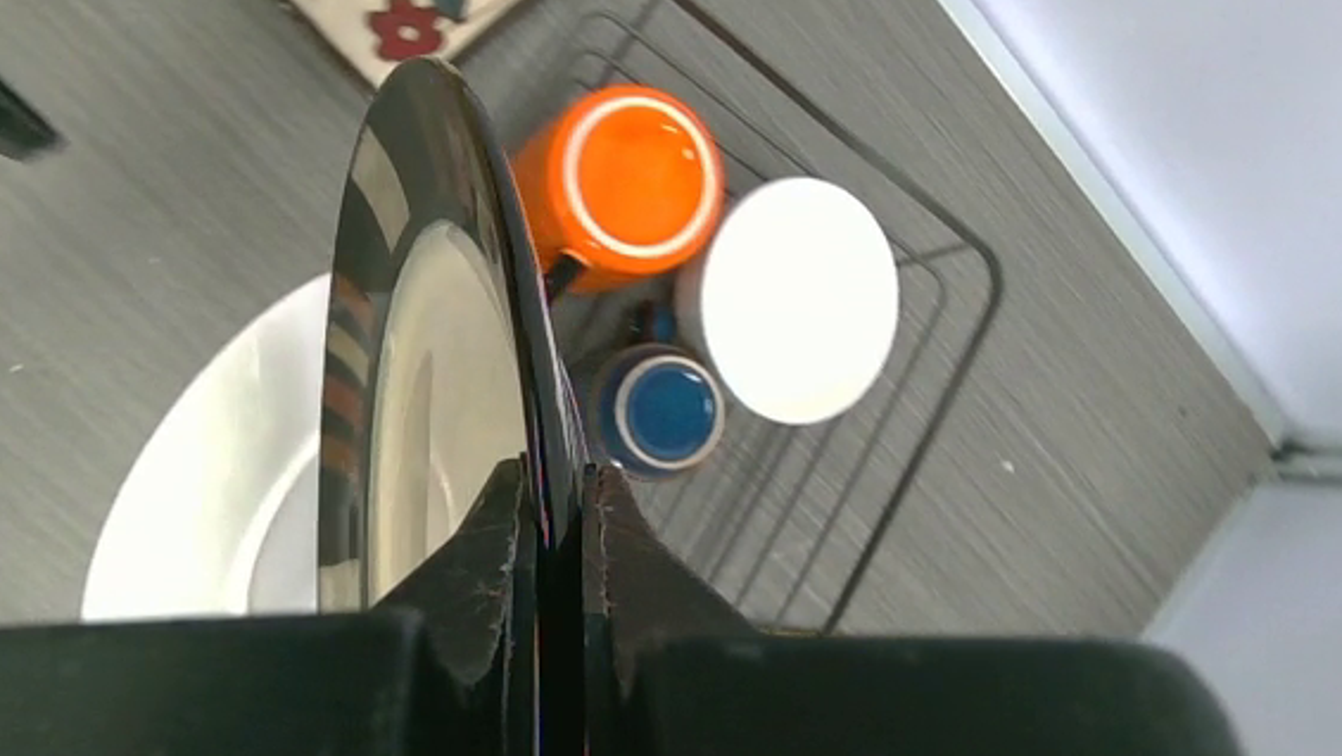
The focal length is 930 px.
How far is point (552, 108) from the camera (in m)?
0.506
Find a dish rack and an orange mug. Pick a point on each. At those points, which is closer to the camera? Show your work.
Dish rack: at (780, 521), depth ≈ 53.6 cm
Orange mug: at (621, 179), depth ≈ 40.1 cm
Depths: 40.1 < 53.6
Closer to the camera: orange mug
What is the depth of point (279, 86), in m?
0.464
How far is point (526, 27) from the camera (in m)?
0.502
